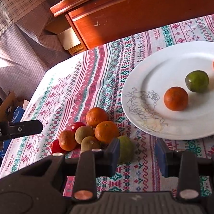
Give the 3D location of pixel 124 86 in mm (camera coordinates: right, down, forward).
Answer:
(27, -32, 283)

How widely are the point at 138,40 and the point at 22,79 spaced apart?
476 mm

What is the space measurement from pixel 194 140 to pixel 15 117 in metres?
0.570

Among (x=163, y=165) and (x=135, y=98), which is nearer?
(x=163, y=165)

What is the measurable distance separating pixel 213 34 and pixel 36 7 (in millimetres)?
607

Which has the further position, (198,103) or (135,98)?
(135,98)

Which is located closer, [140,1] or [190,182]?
[190,182]

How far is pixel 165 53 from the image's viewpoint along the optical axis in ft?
0.982

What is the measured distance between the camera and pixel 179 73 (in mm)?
259

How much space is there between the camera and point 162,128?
200 millimetres

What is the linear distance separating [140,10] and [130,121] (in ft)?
0.903

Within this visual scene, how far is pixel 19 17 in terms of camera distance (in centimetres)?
51.6

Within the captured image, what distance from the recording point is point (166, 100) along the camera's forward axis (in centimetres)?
21.1

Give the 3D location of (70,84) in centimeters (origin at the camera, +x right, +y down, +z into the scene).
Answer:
(-8.4, -5.0, 40.3)

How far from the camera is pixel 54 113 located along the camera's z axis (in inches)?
13.52

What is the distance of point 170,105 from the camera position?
20.8 cm

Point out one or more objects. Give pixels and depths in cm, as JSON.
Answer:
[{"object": "green citrus", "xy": [197, 81], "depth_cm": 20.2}, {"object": "white plate", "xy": [153, 73], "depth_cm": 28.6}, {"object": "green fruit", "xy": [126, 149], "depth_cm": 19.7}]

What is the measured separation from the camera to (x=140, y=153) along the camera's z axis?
0.205m
